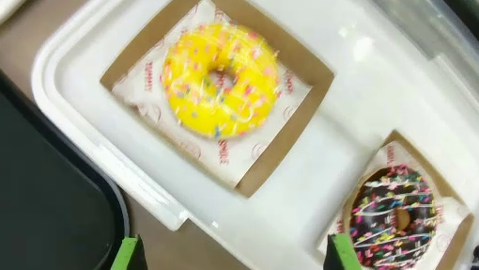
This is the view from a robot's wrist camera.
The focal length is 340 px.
<question>Suppose someone rolled the yellow-glazed sprinkled donut near [220, 114] directly at the chocolate donut near [394, 213]. Would it head toward the left or right of the photo?</question>
<answer>right</answer>
<question>Which side of the frame, left or right, would you cut away to lose the chocolate donut near [394, 213] while keeping the yellow-glazed sprinkled donut near [220, 114]?</question>
<answer>right</answer>
<question>After mirroring the image top-to-bottom, which would appear higher, the chocolate donut near [394, 213] or the yellow-glazed sprinkled donut near [220, 114]?</question>
<answer>the chocolate donut</answer>
